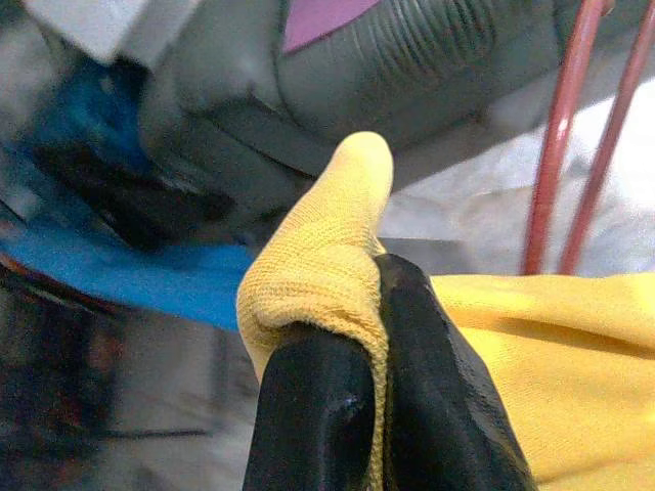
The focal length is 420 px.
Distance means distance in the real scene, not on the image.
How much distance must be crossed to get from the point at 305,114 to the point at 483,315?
942 millimetres

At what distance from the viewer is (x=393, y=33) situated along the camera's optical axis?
83.0 centimetres

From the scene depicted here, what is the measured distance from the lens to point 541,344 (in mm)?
98

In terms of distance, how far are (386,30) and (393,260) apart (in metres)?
0.872

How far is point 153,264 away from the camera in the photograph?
35.75 inches

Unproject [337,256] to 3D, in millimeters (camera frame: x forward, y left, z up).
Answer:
(76, -1, -2)

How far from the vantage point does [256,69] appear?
93.0 centimetres

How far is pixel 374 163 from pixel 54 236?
0.944 meters

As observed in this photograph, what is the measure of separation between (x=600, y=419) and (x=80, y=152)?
105.7cm

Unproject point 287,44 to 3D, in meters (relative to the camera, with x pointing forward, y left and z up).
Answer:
(0.955, 0.102, 0.465)

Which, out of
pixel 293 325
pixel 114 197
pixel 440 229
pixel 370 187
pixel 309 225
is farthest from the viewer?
pixel 440 229

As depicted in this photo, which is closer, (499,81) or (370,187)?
(370,187)

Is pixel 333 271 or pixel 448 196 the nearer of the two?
pixel 333 271

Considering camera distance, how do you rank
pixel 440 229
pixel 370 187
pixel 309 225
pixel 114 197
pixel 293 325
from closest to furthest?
pixel 293 325, pixel 309 225, pixel 370 187, pixel 114 197, pixel 440 229

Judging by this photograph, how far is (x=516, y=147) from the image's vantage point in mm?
1005

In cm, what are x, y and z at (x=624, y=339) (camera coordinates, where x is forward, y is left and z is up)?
(10.1, -7.2, -2.3)

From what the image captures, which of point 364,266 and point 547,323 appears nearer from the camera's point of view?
point 364,266

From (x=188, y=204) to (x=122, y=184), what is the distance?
142mm

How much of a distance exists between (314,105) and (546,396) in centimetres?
93.7

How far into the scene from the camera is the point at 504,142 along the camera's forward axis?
102.7 centimetres

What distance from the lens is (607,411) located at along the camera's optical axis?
9.5cm

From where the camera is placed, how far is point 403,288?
7.1 cm

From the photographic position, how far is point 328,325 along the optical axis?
2.38 inches
